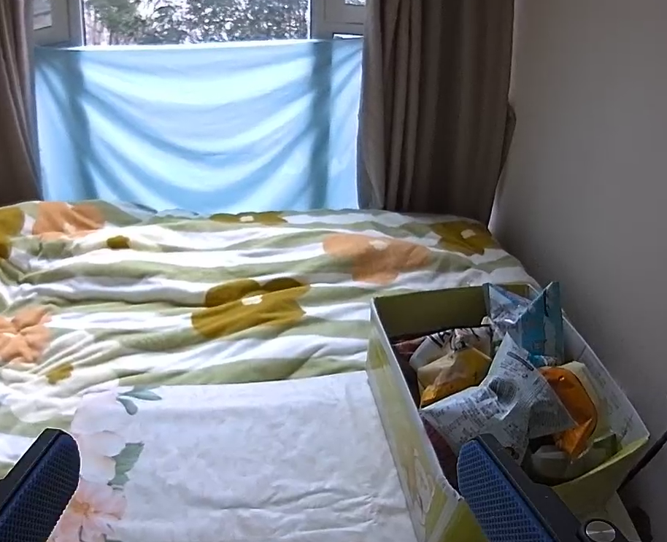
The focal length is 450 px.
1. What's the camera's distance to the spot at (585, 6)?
~101.0cm
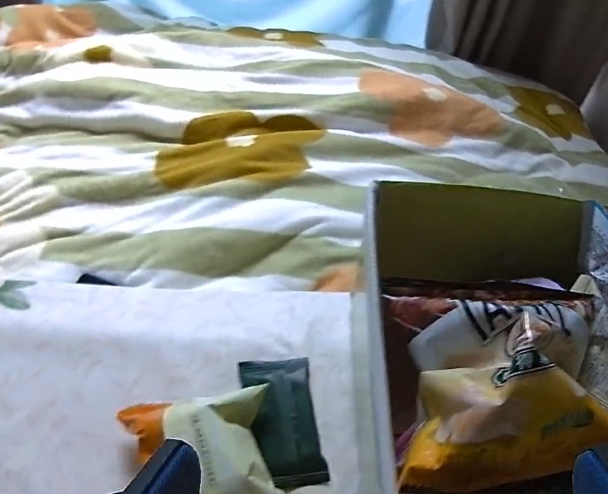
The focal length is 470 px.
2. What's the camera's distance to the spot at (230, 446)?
~24.5cm
